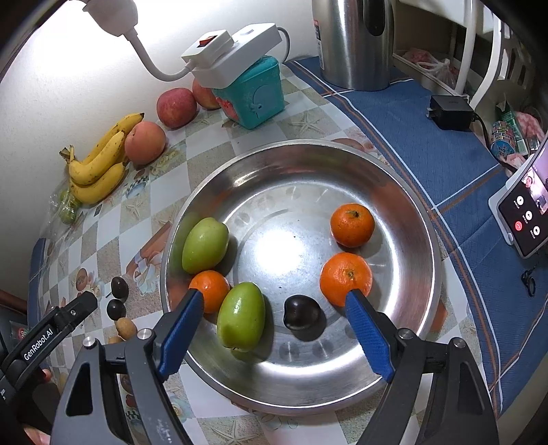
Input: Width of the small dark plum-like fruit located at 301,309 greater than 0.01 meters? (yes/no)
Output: yes
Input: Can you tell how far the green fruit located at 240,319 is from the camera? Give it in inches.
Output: 5.6 inches
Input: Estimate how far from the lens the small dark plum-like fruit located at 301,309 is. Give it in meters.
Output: 0.145 meters
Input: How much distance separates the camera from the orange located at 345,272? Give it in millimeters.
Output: 137 millimeters
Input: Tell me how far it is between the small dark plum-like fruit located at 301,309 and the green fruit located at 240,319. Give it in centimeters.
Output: 4.5 centimeters
